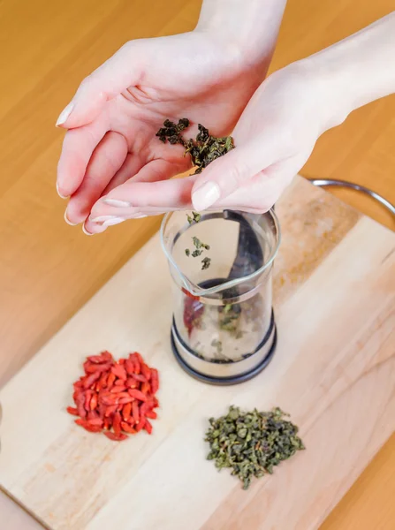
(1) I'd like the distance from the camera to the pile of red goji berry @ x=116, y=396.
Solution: approximately 32.8 inches
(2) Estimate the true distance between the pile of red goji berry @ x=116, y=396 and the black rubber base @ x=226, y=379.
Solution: approximately 3.4 inches
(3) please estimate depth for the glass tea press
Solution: approximately 31.5 inches
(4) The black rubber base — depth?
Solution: approximately 33.4 inches
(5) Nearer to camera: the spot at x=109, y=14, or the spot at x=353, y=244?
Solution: the spot at x=353, y=244
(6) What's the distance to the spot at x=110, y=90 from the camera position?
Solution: approximately 29.6 inches
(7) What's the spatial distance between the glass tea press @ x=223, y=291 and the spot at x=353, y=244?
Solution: approximately 5.8 inches
